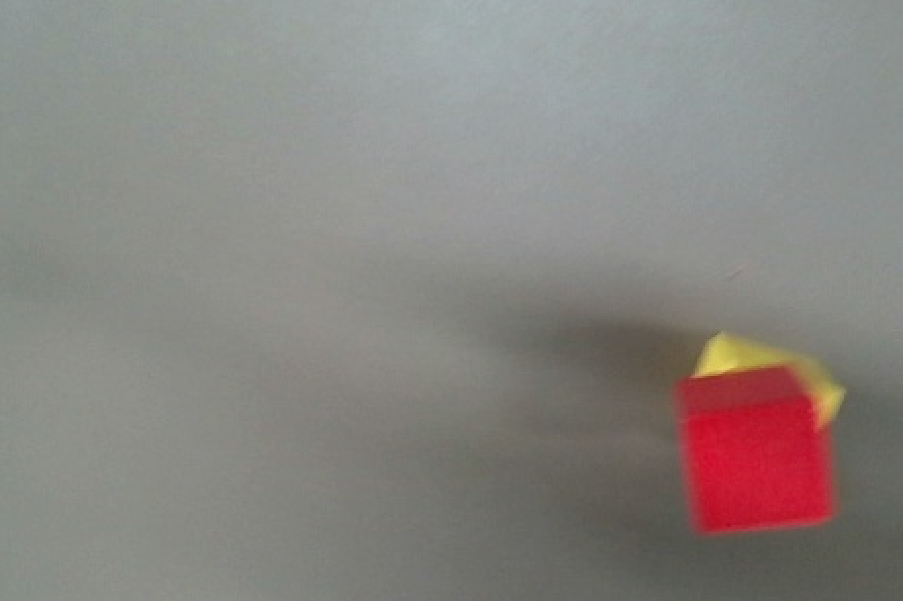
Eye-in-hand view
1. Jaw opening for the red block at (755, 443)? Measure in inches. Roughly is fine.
2 inches
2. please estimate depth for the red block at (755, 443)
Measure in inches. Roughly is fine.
11 inches
